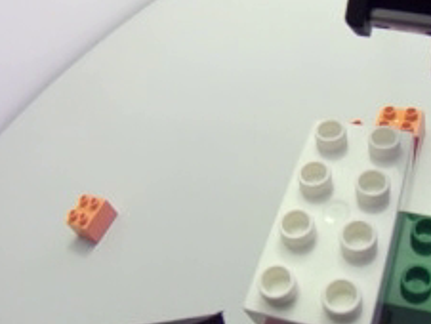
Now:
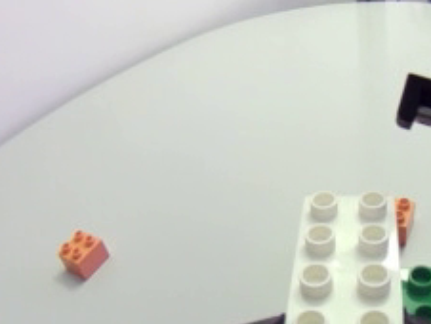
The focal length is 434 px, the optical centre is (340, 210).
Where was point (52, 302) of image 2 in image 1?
[63, 271]
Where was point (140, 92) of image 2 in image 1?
[137, 45]
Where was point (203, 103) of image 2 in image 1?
[200, 44]
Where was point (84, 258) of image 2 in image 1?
[91, 222]
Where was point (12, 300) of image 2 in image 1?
[30, 277]
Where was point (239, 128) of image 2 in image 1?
[237, 62]
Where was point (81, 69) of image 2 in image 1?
[76, 36]
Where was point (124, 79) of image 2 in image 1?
[122, 35]
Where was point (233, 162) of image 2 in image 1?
[233, 98]
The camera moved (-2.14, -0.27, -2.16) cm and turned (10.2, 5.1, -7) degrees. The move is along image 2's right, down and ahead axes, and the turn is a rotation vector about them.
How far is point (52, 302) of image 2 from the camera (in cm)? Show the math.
Same point in image 1: (63, 271)
Lens distortion: too large to triangulate
Depth ~ 28.7 cm
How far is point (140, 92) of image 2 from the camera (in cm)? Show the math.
Same point in image 1: (137, 45)
Lens distortion: too large to triangulate
Depth ~ 60.0 cm
